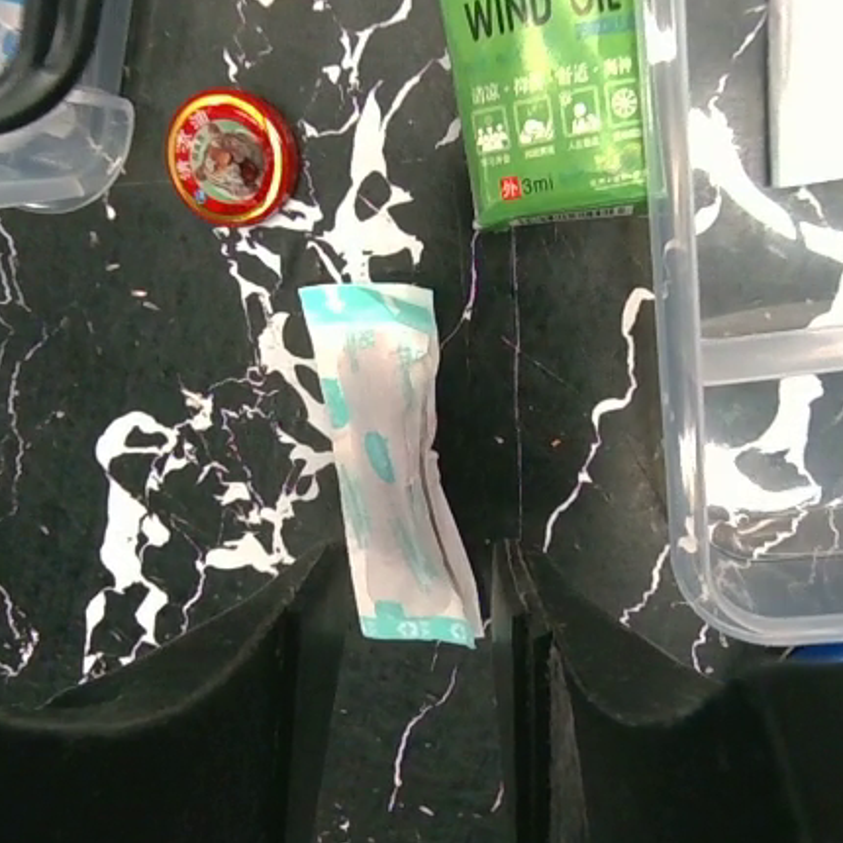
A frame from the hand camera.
Is the lid narrow enough for a parallel gripper with a 37 mm stroke?
[A] No
[B] Yes
[B] Yes
To reach the green carton seen at (544, 57), does the lid need to go left or right, judging by the image?
[A] left
[B] right
[B] right
In image coordinates, is the dark handle located right or left of the white-and-teal paper sachet?
[A] left
[B] right
[A] left
